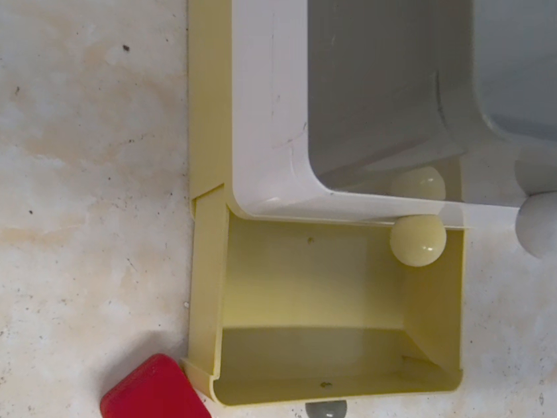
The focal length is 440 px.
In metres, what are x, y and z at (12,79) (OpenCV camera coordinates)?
(-0.157, -0.070, 0.252)

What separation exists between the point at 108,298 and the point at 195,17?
0.589ft

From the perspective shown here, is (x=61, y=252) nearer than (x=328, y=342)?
Yes

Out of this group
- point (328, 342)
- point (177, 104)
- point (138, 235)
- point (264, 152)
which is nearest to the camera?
point (264, 152)

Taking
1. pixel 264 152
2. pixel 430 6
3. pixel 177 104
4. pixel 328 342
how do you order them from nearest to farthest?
pixel 430 6, pixel 264 152, pixel 177 104, pixel 328 342

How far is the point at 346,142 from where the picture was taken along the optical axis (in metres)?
0.156

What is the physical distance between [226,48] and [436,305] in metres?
0.238

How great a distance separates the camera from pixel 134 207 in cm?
28.1

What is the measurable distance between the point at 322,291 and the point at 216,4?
0.657ft

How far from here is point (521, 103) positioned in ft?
0.424

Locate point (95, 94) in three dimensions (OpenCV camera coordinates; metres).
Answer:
(-0.116, -0.066, 0.276)

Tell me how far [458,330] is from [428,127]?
251mm

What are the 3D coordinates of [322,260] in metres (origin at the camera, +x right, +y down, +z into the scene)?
(0.032, 0.039, 0.349)

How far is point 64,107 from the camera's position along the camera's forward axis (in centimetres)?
26.6

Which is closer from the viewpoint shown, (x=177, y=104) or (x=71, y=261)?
(x=71, y=261)

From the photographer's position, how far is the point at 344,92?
0.514 ft

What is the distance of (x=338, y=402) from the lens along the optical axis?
29.9cm

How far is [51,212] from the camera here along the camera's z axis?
0.254 m

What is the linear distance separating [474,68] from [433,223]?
0.140 metres

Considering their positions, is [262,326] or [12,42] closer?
[12,42]

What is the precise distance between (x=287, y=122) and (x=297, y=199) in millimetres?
31

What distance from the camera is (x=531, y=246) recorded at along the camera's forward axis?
19.2cm

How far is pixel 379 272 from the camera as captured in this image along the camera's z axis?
0.376 m
